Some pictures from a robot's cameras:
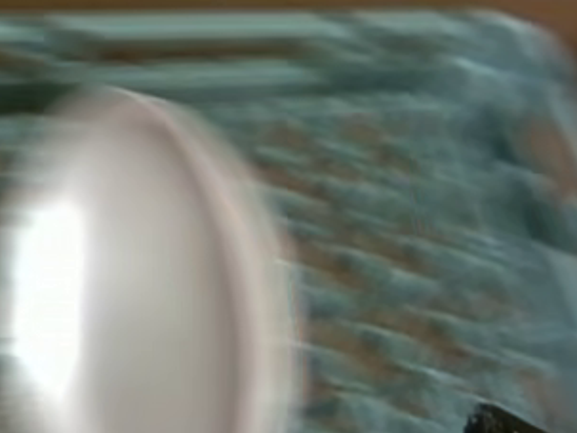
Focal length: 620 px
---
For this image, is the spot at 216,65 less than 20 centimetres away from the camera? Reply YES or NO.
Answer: NO
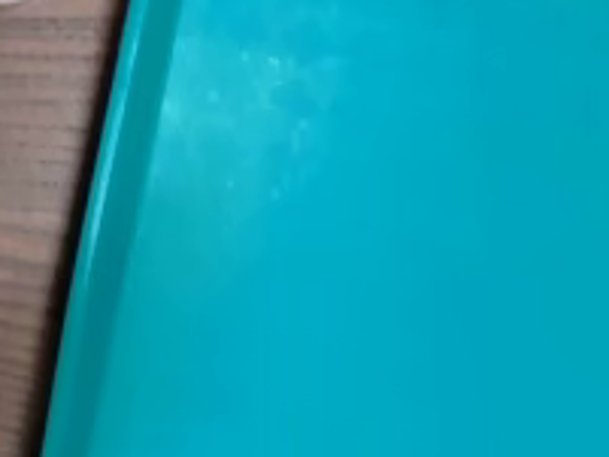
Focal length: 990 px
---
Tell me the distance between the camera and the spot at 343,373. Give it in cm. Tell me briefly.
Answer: It's about 30.6 centimetres away.
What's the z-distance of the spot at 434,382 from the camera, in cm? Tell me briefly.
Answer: About 31.7 centimetres from the camera.
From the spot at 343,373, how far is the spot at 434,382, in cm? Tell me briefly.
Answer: approx 2.9 centimetres
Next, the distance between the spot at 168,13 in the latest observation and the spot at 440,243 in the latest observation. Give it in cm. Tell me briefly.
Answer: Just about 10.7 centimetres.
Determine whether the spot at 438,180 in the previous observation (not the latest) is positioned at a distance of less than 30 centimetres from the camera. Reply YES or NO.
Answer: NO
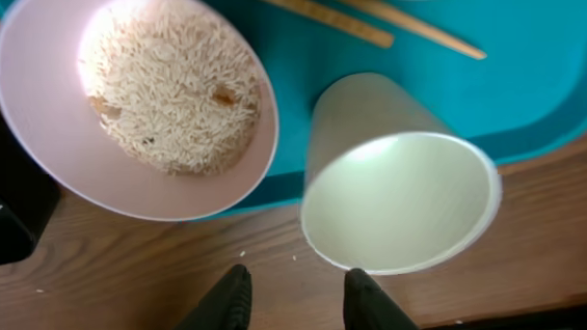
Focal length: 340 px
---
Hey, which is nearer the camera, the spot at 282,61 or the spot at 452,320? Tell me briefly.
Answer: The spot at 282,61 is in front.
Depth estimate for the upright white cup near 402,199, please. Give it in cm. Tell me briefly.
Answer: 15.6 centimetres from the camera.
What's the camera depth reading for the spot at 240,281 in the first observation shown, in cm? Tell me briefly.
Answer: Looks like 27.4 centimetres.
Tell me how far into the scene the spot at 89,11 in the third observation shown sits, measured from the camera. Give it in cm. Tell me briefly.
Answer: Looks like 14.6 centimetres.
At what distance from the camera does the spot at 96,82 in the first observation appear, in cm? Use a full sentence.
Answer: The spot at 96,82 in the first observation sits about 35.1 centimetres away.
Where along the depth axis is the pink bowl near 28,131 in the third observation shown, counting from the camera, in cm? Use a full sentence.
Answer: The pink bowl near 28,131 in the third observation shown sits about 15.5 centimetres away.
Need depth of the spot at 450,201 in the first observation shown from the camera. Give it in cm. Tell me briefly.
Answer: Maybe 46.1 centimetres.
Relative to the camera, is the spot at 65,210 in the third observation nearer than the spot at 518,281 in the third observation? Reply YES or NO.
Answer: YES
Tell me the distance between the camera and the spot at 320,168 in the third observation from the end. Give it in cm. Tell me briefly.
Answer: I'd estimate 43.5 centimetres.
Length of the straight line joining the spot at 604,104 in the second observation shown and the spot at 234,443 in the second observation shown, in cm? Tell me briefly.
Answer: 15.2 centimetres or so.
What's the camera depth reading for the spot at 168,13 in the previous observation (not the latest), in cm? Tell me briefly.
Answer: 27.7 centimetres, roughly.
